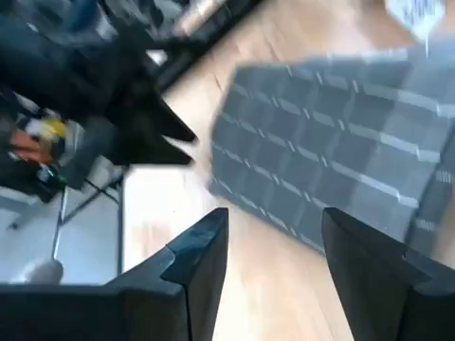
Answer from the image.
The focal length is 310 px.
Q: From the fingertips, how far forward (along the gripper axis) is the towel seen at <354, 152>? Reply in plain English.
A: The forward distance from the fingertips along the gripper's pointing direction to the towel seen at <354, 152> is 11.6 centimeters.
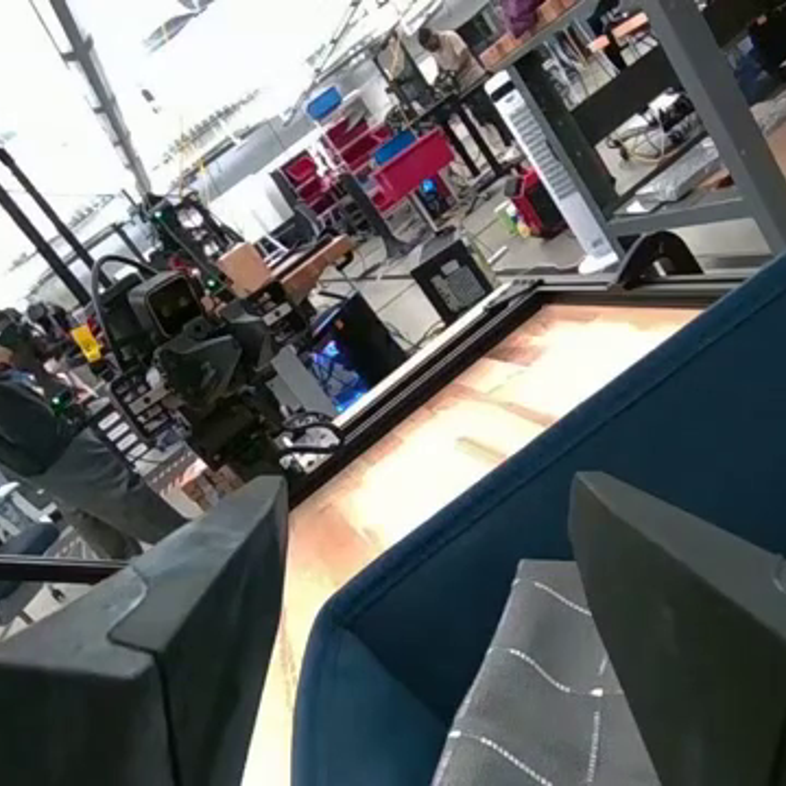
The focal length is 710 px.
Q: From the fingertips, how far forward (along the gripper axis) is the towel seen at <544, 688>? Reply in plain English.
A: The forward distance from the fingertips along the gripper's pointing direction to the towel seen at <544, 688> is 5.8 centimeters.
